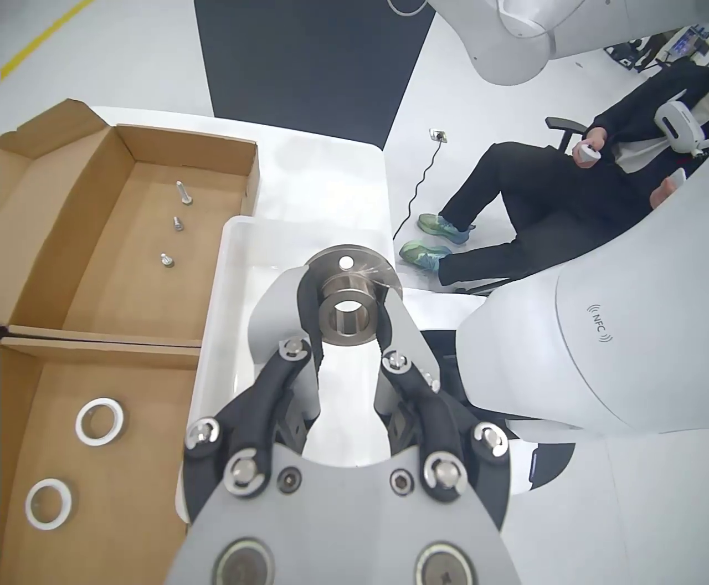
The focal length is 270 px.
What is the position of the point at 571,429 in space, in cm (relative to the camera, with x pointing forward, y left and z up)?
(31.1, -28.2, -16.6)

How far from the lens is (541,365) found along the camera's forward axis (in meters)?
0.293

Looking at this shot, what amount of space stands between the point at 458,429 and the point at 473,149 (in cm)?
230.2

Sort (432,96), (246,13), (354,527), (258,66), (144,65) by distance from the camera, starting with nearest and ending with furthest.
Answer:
(354,527), (246,13), (258,66), (144,65), (432,96)

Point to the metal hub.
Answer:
(354, 289)

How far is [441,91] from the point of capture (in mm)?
2145

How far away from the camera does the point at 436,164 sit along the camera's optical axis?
1.710 metres

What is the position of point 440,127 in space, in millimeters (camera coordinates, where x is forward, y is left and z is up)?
(1903, -701, 1246)

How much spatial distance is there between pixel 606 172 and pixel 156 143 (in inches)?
48.44

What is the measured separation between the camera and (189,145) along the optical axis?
0.397 meters

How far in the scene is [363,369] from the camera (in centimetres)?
36.3

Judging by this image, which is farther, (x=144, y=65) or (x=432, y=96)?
(x=432, y=96)

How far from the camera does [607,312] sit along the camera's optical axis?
0.784 feet

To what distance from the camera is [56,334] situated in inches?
9.67

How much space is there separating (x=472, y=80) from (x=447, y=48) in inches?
22.70

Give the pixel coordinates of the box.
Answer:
[138,472]

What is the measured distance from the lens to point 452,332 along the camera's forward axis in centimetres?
80.5

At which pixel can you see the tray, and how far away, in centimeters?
(214, 332), 25.5 centimeters

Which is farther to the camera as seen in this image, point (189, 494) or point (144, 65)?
point (144, 65)

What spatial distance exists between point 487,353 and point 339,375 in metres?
0.206
